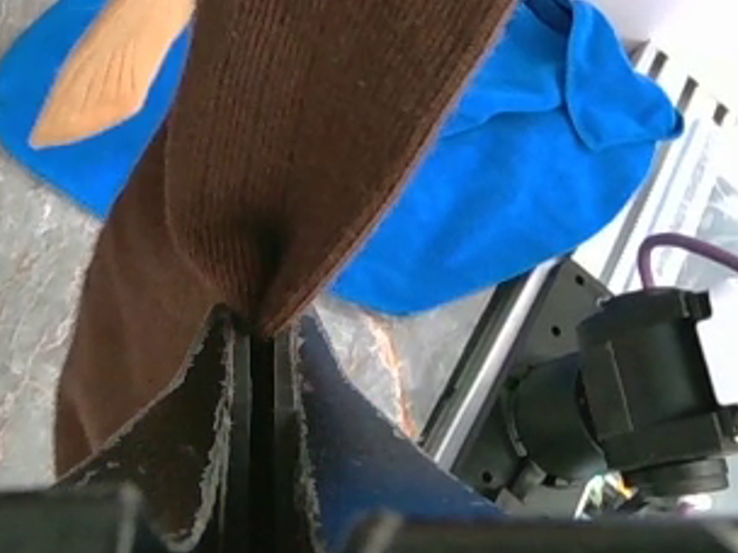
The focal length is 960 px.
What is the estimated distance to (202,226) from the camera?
135 mm

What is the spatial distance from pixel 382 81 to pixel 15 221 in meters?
0.363

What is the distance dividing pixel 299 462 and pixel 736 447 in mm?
350

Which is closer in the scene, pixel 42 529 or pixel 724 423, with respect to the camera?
pixel 42 529

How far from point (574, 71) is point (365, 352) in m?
0.225

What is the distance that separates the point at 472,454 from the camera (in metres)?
0.507

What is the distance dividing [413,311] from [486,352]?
0.049m

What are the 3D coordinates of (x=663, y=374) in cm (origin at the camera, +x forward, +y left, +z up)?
(41.0, -12.1, -4.0)

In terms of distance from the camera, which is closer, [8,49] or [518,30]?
[8,49]

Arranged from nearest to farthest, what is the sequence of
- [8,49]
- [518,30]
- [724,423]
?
[724,423]
[8,49]
[518,30]

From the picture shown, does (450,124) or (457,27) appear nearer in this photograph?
(457,27)

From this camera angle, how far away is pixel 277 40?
0.116 m

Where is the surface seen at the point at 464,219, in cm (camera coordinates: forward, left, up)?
(54.9, -5.4, 3.3)

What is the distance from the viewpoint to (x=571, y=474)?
0.510 m

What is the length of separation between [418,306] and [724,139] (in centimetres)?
30.9

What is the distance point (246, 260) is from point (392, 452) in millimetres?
53

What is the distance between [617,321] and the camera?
1.395ft

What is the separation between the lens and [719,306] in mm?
397

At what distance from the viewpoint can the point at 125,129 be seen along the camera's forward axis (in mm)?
462

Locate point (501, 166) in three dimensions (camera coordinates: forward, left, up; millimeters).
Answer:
(566, -77, 66)

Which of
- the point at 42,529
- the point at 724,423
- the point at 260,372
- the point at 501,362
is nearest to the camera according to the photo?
the point at 42,529

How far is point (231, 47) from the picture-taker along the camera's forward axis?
4.69 inches

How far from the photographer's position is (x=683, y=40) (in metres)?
0.681
